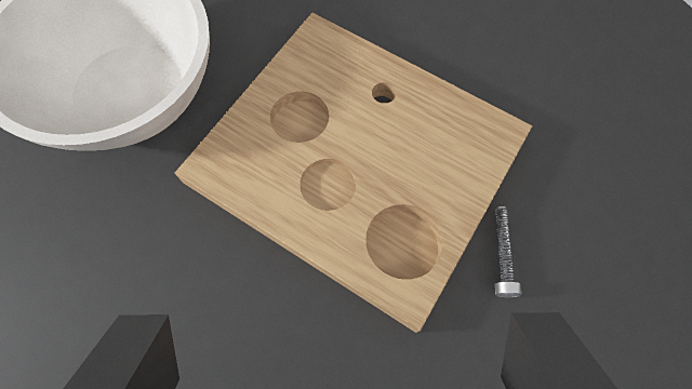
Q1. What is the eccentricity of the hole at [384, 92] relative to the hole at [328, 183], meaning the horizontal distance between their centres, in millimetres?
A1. 60

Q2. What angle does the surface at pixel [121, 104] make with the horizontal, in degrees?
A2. 0

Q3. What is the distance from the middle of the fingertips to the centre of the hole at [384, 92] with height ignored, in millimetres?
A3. 131

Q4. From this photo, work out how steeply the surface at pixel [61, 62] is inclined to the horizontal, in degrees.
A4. 54

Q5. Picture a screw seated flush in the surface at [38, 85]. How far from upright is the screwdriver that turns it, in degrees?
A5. 57

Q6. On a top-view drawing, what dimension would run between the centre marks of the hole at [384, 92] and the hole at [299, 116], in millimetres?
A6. 47

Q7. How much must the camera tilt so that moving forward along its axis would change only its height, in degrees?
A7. 21

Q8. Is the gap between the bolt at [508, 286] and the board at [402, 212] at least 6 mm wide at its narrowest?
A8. No

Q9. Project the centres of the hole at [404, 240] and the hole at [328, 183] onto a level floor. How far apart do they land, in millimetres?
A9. 46

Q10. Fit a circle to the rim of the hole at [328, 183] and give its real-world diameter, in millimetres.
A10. 27

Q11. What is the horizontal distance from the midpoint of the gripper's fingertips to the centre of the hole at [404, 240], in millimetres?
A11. 57

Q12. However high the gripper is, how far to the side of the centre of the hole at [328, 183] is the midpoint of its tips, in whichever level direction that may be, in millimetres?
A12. 77

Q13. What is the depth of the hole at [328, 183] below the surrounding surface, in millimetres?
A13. 4

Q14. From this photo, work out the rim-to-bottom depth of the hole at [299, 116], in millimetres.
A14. 9

